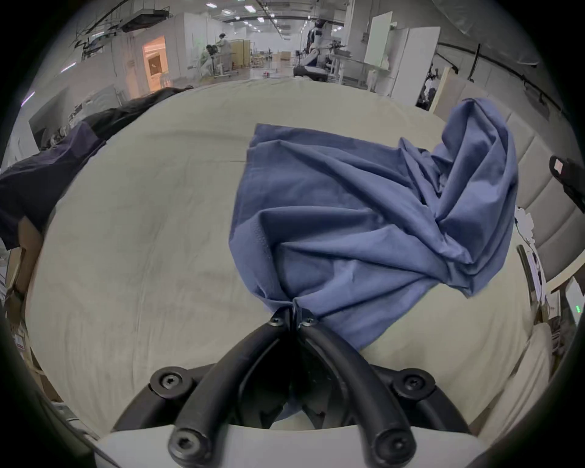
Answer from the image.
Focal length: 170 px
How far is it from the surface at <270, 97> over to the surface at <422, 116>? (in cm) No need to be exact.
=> About 76 centimetres, straight-line.
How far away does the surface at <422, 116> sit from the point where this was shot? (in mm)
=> Somewhere near 570 millimetres.
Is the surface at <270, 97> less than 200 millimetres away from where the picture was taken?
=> no
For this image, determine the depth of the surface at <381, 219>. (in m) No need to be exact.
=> Estimated at 0.16 metres.
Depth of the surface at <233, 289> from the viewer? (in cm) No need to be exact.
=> Maybe 13 centimetres.
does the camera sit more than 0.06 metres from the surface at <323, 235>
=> yes
